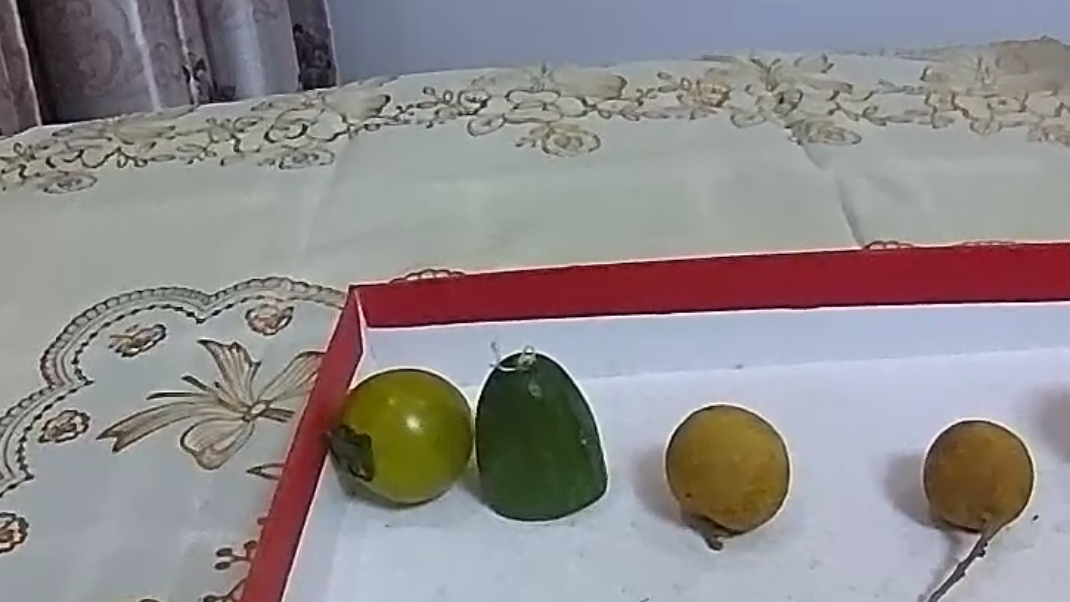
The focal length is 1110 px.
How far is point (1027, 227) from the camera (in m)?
0.393
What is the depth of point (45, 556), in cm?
28.3
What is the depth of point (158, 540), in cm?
28.4
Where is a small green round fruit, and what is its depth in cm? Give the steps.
Pixel: (403, 436)
Opposite edges: (344, 404), (465, 467)
Size in the image = √((465 − 344)² + (467 − 404)²) = 136 px
Physical size ≈ 3.4 cm
Distance = focal length × physical size ÷ size in the image = 1110 × 3.4 ÷ 136 = 27.8 cm
